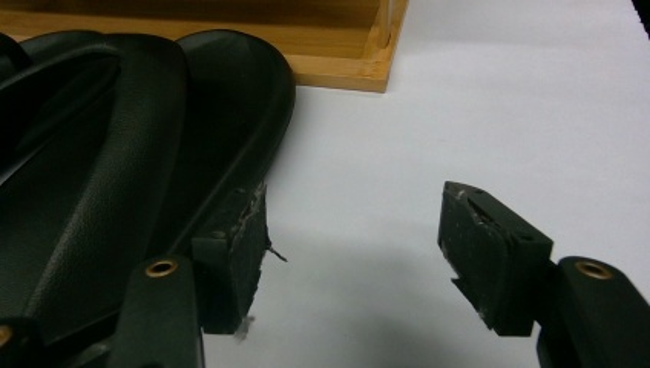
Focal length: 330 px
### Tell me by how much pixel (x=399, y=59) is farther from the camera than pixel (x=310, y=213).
0.070m

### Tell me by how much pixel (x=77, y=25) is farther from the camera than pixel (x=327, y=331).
0.171m

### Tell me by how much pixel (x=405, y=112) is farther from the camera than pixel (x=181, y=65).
0.046m

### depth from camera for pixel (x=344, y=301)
0.132m

